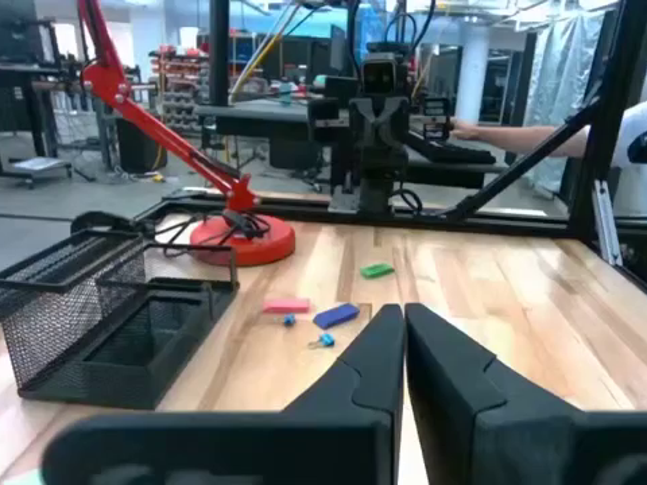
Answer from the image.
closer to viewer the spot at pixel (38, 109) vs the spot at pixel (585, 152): the spot at pixel (585, 152)
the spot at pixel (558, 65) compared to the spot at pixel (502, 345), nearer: the spot at pixel (502, 345)
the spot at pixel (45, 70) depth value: 3.30 m
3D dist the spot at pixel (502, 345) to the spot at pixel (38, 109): 3.90 m
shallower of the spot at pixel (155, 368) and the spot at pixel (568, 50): the spot at pixel (155, 368)
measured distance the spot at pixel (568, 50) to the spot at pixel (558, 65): 0.13 m
